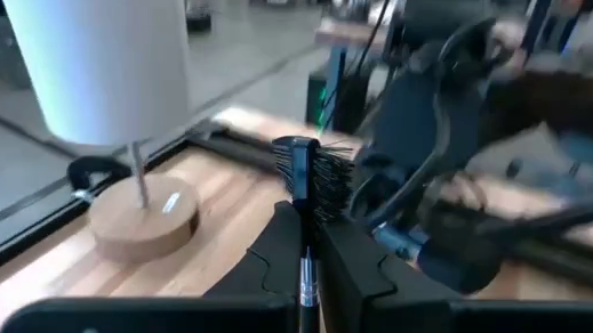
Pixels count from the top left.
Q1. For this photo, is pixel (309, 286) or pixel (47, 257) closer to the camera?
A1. I'd say pixel (309, 286).

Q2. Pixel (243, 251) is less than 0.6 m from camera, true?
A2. Yes

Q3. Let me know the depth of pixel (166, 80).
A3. Its depth is about 0.350 m.

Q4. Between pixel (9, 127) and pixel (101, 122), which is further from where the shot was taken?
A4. Farther: pixel (9, 127)

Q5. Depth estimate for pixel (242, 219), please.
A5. Around 0.518 m.

